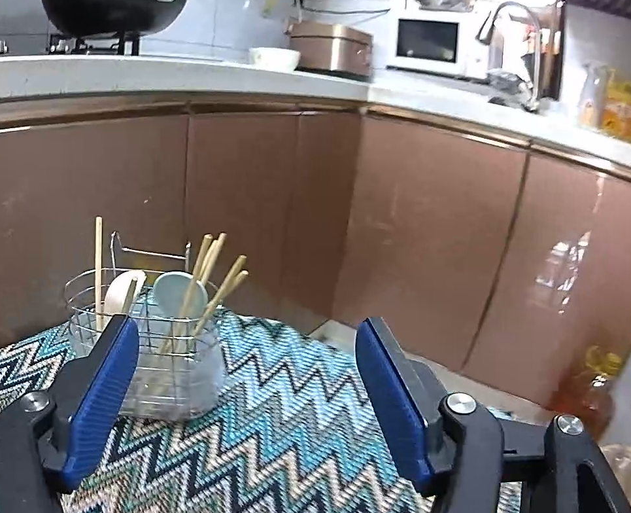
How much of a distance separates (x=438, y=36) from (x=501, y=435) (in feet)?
5.116

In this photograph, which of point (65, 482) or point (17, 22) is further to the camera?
point (17, 22)

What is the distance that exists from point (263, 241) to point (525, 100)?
3.085 ft

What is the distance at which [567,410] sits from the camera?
0.909 metres

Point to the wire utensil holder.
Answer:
(149, 349)

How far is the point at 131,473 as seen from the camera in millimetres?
294

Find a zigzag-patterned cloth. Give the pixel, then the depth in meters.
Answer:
(271, 460), 0.347 meters

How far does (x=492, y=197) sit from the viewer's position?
0.918m

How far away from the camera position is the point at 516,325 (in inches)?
37.92

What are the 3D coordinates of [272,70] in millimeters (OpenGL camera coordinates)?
(-68, 326, -658)

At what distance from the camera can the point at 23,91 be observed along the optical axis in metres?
0.319

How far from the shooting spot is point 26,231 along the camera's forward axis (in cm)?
38.7

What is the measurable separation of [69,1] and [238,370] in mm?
684

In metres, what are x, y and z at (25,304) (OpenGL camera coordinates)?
(-0.361, -0.071, -0.413)

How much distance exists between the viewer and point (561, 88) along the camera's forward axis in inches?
45.77

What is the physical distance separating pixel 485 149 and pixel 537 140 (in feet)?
0.448

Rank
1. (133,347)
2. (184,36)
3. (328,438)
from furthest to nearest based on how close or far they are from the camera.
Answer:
1. (184,36)
2. (328,438)
3. (133,347)

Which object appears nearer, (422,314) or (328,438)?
(328,438)

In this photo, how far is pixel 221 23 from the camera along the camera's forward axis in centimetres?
118.4
